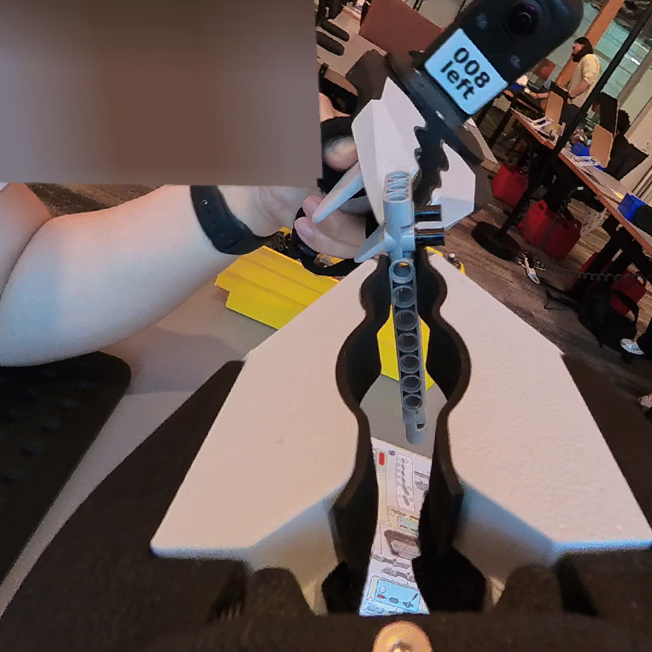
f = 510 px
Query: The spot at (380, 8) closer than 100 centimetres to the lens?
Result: No
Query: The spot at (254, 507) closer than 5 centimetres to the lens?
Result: No
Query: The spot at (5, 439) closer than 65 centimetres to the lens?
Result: Yes
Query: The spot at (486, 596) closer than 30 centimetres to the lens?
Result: No
